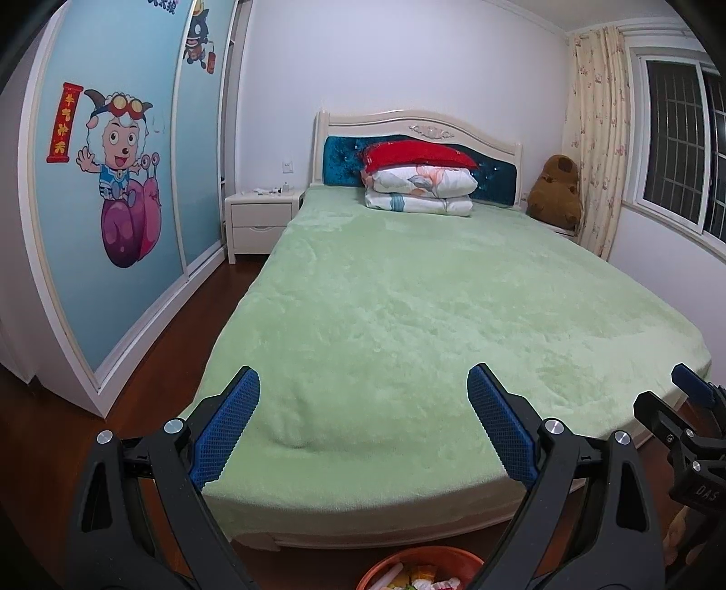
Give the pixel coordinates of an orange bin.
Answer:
[422, 567]

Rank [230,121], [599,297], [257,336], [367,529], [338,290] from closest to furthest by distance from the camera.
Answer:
[367,529] → [257,336] → [338,290] → [599,297] → [230,121]

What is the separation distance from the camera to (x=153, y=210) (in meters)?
0.99

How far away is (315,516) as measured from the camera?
237 millimetres

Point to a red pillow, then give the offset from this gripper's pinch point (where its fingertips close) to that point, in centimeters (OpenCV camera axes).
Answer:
(418, 154), offset (31.1, -86.0, 133.6)

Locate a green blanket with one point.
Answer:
(431, 309)

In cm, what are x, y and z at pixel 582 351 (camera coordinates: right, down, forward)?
(44.8, 11.4, 43.9)

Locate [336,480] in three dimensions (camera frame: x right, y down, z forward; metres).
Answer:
(-0.032, 0.205, 0.260)

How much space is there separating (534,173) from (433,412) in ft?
8.59

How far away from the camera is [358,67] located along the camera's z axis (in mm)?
1633

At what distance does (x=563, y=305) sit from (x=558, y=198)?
6.095ft

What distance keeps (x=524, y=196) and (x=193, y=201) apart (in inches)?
104.02

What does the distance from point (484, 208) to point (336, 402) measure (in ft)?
6.48

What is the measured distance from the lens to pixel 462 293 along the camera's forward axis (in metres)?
0.65

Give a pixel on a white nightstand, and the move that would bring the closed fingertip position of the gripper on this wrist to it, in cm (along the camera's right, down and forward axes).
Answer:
(261,218), offset (-71.1, -56.3, 164.1)

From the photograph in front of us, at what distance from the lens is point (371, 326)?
0.49 meters

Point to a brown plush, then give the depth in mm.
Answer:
(556,189), 1876 mm

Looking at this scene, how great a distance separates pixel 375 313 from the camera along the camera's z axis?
53.1cm

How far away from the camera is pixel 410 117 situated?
1829 millimetres

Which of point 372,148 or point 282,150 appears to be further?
point 282,150

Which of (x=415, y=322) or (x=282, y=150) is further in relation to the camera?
(x=282, y=150)

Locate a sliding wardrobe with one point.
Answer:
(114,204)

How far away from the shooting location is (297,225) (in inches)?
41.97
